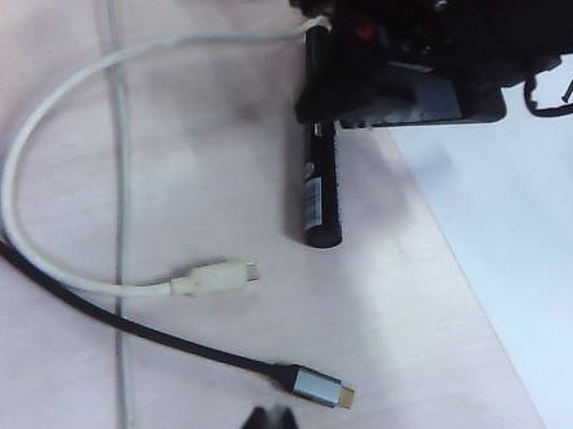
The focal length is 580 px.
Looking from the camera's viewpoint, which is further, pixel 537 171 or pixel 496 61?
pixel 537 171

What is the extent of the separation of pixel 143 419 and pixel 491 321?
168 millimetres

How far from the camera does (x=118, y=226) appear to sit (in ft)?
0.885

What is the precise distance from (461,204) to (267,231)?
112 millimetres

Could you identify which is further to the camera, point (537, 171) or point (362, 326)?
point (537, 171)

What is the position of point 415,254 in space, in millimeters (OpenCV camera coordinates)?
(66, 21, 296)

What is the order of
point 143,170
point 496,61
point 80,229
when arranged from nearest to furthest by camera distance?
point 496,61
point 80,229
point 143,170

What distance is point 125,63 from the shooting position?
1.025 feet

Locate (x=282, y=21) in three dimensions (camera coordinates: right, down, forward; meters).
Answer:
(-0.003, -0.118, 0.353)

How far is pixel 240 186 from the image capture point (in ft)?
0.961

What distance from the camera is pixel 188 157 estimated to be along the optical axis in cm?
29.4

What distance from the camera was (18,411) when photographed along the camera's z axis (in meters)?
0.228

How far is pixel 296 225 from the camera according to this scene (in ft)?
0.950

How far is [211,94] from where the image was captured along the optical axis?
315mm

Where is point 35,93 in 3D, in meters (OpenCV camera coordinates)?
(-0.121, -0.059, 0.293)

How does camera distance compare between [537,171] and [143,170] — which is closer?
[143,170]

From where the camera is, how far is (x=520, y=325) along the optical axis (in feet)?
0.951

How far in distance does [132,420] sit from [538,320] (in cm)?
19.9

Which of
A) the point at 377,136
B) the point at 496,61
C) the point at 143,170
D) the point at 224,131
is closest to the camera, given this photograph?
the point at 496,61

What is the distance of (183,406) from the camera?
0.788ft

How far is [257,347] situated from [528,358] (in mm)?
134

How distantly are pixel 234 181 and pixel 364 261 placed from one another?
7.6cm

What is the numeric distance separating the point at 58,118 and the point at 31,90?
0.020 metres
